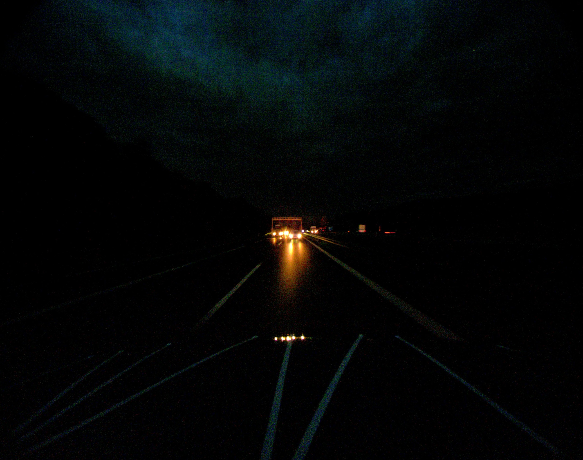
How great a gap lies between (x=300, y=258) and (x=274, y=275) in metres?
4.44

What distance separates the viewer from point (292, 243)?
23.6 metres

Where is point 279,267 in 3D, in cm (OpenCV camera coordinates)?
(-59, 157, 918)

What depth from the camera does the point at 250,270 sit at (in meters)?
8.66

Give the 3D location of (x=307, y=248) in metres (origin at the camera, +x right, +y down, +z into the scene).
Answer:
(1.27, 1.40, 17.74)

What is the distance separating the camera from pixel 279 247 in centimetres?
1943

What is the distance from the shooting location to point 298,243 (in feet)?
80.8

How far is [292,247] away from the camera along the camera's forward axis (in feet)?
64.1

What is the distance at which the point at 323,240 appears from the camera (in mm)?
24379

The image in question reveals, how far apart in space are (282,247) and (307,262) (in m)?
9.32

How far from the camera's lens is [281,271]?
8.16m

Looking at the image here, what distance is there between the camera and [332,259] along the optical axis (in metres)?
10.9

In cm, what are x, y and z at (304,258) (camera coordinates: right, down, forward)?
(67, 152, 1187)

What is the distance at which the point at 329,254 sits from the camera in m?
13.5
